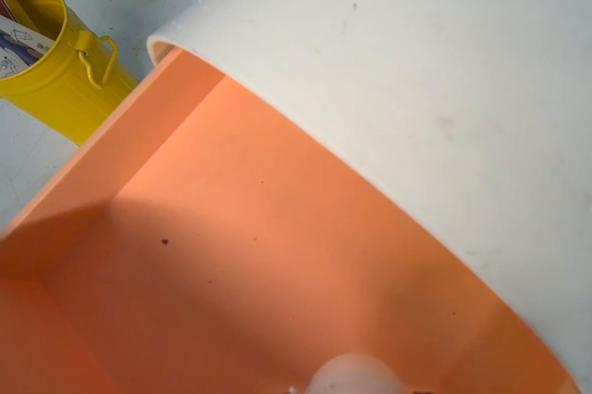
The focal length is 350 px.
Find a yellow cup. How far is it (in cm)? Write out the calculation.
Position in the image: (75, 85)
Opposite edges: (21, 108), (82, 22)
Size in pixels = sqrt((82 - 21)**2 + (108 - 22)**2) = 105 px
Real size ~ 8.6 cm
Depth = focal length * real size / size in pixels = 350 * 8.6 / 105 = 28.7 cm
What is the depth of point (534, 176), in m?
0.09
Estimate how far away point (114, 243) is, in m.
0.15
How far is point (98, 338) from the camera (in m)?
0.14
